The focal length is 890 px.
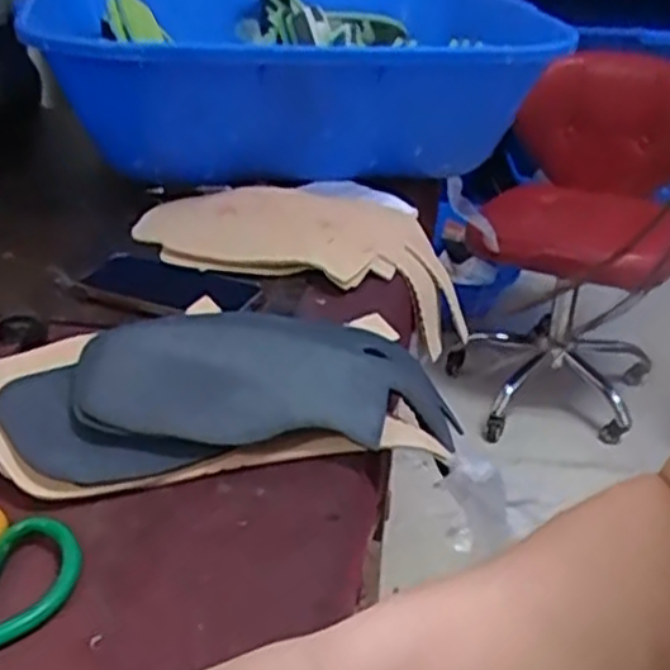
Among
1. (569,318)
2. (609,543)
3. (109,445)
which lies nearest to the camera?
(609,543)

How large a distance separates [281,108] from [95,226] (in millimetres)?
220

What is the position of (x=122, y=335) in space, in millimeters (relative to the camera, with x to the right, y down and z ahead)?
(-146, 0, 612)

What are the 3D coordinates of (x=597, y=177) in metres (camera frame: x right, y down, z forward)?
(0.515, -0.308, 1.751)

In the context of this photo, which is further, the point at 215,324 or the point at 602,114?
the point at 602,114

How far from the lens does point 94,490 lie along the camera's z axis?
53.2 cm

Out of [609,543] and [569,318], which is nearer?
[609,543]

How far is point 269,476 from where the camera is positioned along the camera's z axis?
1.847 feet

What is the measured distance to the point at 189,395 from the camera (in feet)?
1.877

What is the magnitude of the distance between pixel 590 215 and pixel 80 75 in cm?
114.7

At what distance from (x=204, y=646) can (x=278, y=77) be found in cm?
59.9

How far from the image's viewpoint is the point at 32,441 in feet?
1.763

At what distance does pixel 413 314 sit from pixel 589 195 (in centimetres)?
104.1

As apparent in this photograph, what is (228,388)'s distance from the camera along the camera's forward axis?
585mm

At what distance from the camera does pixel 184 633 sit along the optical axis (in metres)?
0.453

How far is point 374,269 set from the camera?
0.823m

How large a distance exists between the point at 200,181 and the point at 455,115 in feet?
0.959

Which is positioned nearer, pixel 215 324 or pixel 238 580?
pixel 238 580

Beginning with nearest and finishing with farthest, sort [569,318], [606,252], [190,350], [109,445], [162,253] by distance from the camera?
[109,445] < [190,350] < [162,253] < [606,252] < [569,318]

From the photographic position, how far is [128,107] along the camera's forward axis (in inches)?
35.05

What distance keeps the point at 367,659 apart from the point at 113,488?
0.319 meters

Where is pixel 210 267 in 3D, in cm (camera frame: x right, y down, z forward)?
(-11.3, -6.1, 81.0)

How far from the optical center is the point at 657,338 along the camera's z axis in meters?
1.860
